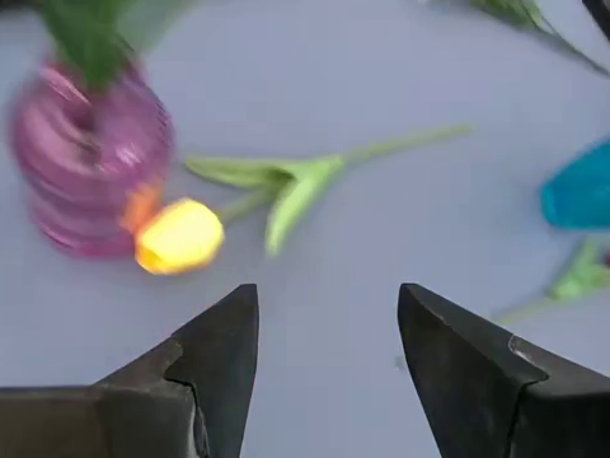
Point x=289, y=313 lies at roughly 10.6 in from the camera.
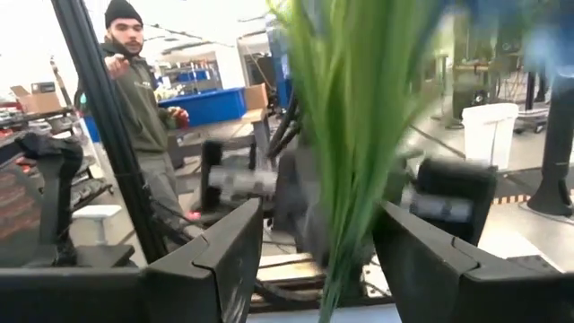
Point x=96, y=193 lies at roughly 135.1 in from the camera.
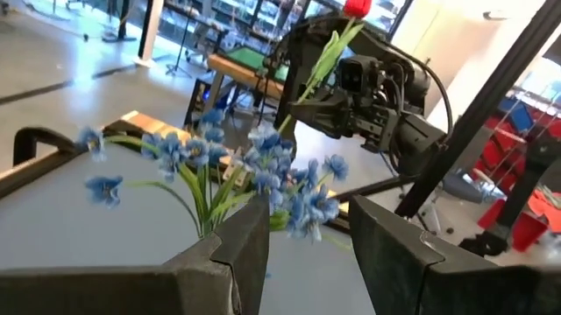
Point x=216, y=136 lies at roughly 11.4 in from the camera.
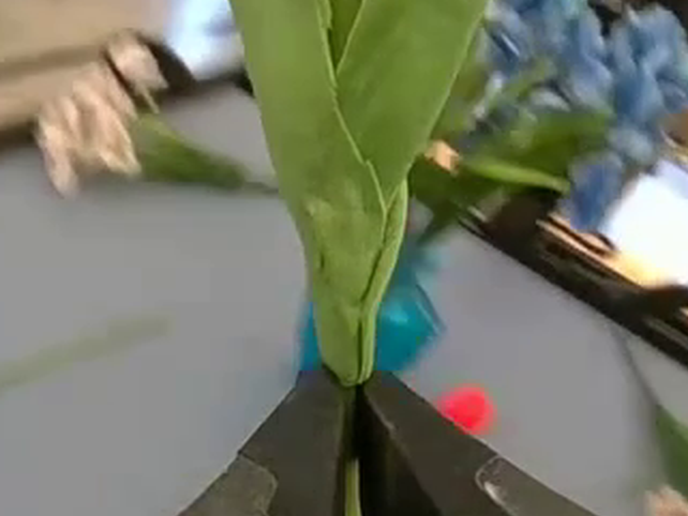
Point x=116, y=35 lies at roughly 114.0 in from the camera.
